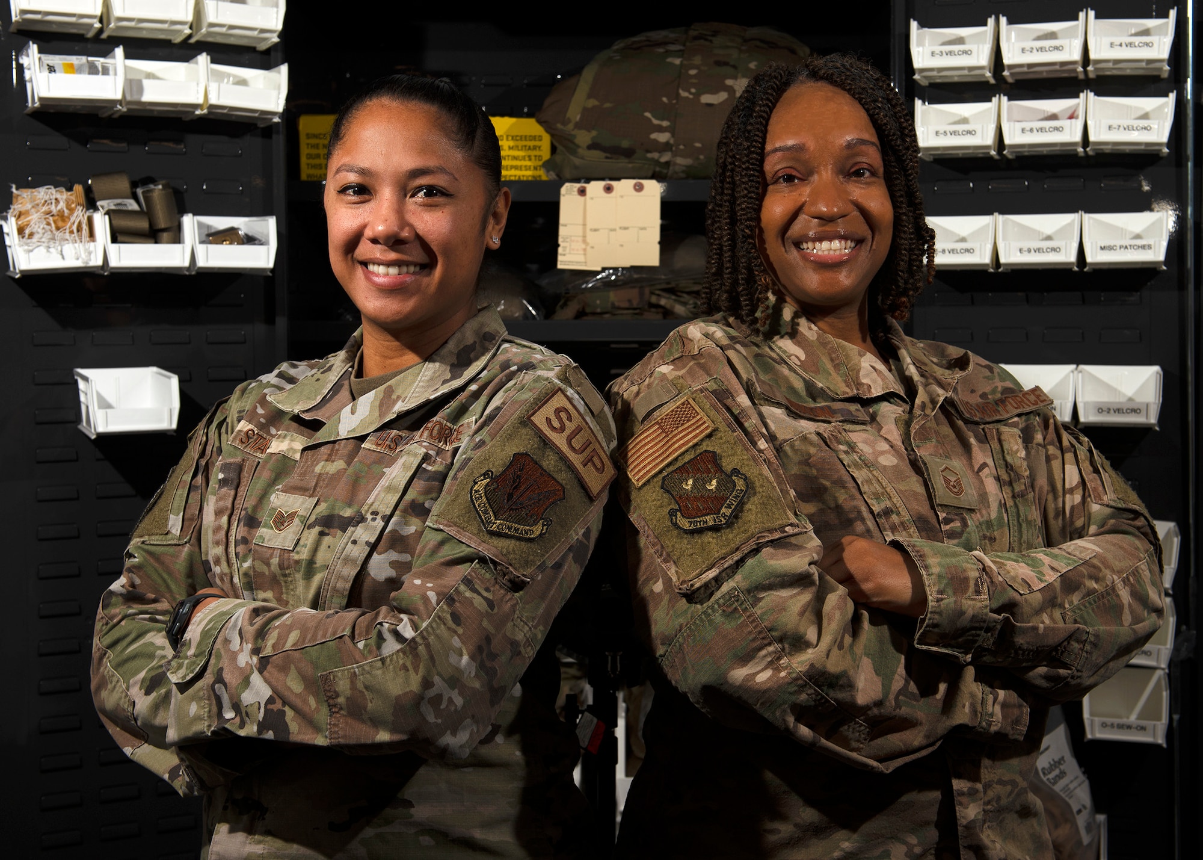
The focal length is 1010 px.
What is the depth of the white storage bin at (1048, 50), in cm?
235.7
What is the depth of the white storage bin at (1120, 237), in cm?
235.9
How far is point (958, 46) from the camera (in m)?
2.391
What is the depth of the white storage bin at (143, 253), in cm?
231.4
